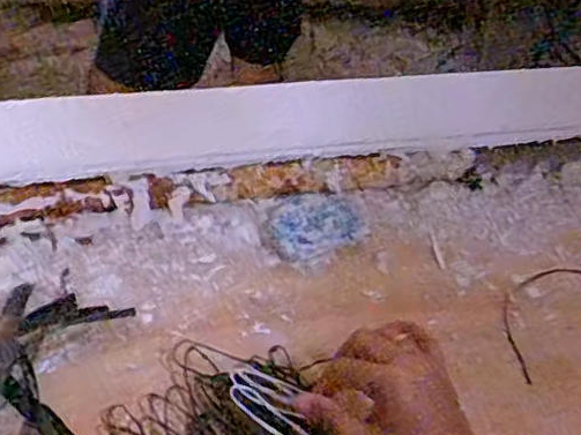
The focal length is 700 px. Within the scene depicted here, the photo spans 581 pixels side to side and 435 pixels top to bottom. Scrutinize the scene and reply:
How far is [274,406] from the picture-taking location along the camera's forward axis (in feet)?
1.579

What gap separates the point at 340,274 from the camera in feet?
2.037

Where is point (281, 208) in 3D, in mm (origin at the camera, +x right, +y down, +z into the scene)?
(-9, -9, 661)

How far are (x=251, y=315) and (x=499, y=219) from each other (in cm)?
28.1

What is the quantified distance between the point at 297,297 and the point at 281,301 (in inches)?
0.59

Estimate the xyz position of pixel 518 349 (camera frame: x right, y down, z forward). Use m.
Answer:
(0.191, 0.110, 0.578)

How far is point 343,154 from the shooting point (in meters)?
0.666

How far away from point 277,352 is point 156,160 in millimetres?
211

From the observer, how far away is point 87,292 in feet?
1.937

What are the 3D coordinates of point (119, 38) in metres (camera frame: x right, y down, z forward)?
(-0.336, -0.352, 1.378)

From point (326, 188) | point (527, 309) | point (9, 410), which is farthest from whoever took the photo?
point (326, 188)

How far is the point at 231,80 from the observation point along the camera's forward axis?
1.395 m

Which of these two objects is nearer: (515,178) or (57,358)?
(57,358)

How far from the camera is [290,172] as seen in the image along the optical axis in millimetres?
675

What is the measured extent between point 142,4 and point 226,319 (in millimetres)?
928

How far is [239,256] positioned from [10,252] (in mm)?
199

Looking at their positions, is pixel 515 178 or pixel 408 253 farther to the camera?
pixel 515 178

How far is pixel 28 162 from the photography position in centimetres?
62.5

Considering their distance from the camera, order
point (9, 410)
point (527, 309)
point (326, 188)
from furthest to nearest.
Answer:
point (326, 188), point (527, 309), point (9, 410)

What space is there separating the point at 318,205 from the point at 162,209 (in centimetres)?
14.7

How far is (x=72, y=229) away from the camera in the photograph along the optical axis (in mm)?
640

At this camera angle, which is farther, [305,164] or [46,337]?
[305,164]

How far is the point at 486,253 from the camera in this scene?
66.4cm
